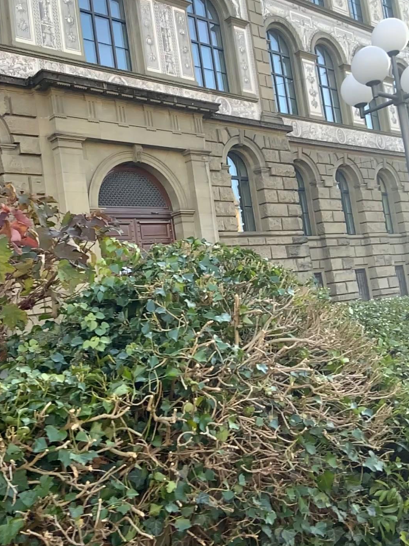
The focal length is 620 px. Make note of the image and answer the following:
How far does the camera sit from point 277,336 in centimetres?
302

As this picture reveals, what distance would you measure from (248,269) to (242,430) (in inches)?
40.7

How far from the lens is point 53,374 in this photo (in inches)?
91.5

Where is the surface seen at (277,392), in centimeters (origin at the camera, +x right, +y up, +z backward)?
(32, -52, -274)

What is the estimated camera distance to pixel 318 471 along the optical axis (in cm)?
278

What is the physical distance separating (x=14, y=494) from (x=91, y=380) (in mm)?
574

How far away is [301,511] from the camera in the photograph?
8.43 feet

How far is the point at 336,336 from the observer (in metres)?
3.24

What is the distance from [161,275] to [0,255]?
734 millimetres

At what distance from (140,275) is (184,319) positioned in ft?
1.32

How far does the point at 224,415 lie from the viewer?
2494mm

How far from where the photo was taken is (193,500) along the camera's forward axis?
2.28m

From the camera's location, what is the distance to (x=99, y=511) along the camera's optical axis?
202cm

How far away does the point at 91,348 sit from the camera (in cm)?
257

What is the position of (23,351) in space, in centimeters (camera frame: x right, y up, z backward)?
(-75, -33, -264)

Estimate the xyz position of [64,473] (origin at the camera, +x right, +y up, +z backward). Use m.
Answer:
(-0.44, -0.64, -2.03)
